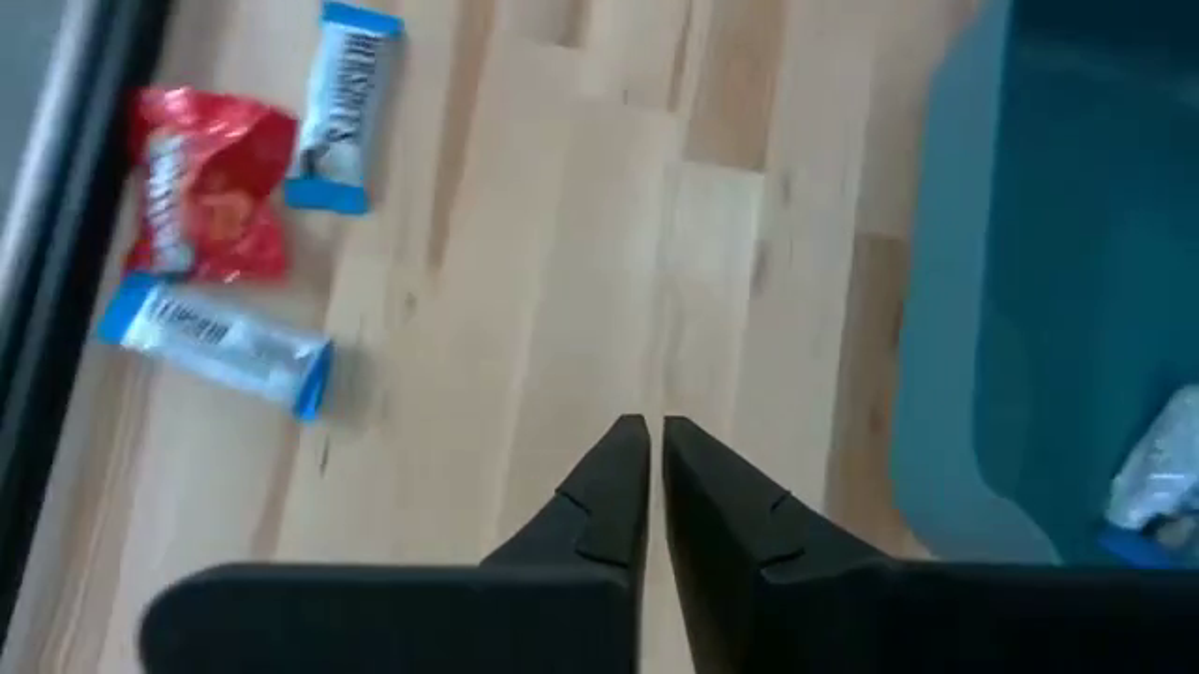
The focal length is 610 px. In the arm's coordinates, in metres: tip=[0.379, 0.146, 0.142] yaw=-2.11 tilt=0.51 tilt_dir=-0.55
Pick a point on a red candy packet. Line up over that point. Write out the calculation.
Red candy packet: at (214, 139)
Going straight down, the gripper lands at: (627, 442)
Gap right in the picture ≈ -0.167 m
Gap up in the picture ≈ 0.121 m
Picture right, in the arm's axes = (cos(yaw), sin(yaw)) = (cos(-2.11), sin(-2.11)) = (-0.513, -0.858)
Picture up, in the arm's axes = (-sin(yaw), cos(yaw)) = (0.858, -0.513)
Move = gap right × picture right + gap up × picture up = -0.167 × (-0.513, -0.858) + 0.121 × (0.858, -0.513) = (0.189, 0.081) m
Goal = tip + move = (0.379, 0.146) + (0.189, 0.081) = (0.568, 0.227) m
Length of the move = √(0.189² + 0.081²) = 0.206 m
Already lined up (within 0.02 m)? 0.206 ≥ 0.02, so no
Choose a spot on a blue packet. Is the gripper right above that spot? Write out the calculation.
Blue packet: at (360, 30)
Going straight down, the gripper lands at: (627, 442)
Gap right in the picture ≈ -0.117 m
Gap up in the picture ≈ 0.180 m
Picture right, in the arm's axes = (cos(yaw), sin(yaw)) = (cos(-2.11), sin(-2.11)) = (-0.513, -0.858)
Picture up, in the arm's axes = (-sin(yaw), cos(yaw)) = (0.858, -0.513)
Move = gap right × picture right + gap up × picture up = -0.117 × (-0.513, -0.858) + 0.180 × (0.858, -0.513) = (0.214, 0.008) m
Goal = tip + move = (0.379, 0.146) + (0.214, 0.008) = (0.593, 0.154) m
Length of the move = √(0.214² + 0.008²) = 0.214 m
Lined up (within 0.02 m)? 0.214 ≥ 0.02, so no
